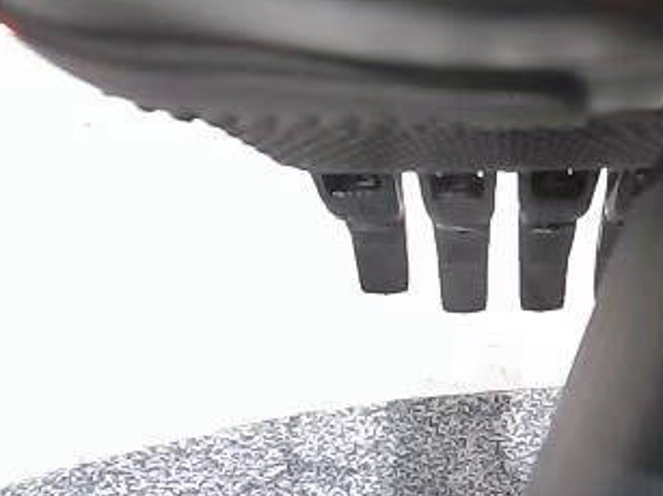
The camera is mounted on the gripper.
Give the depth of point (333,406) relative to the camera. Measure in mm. That's 491 millimeters.
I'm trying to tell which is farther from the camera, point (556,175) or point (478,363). I'd go with point (478,363).
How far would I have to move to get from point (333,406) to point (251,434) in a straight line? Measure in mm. The distance is about 60 millimeters.
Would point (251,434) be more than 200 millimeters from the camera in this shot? yes
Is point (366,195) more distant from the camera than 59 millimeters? yes
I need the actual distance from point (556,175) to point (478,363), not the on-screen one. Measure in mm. The distance is about 377 millimeters.
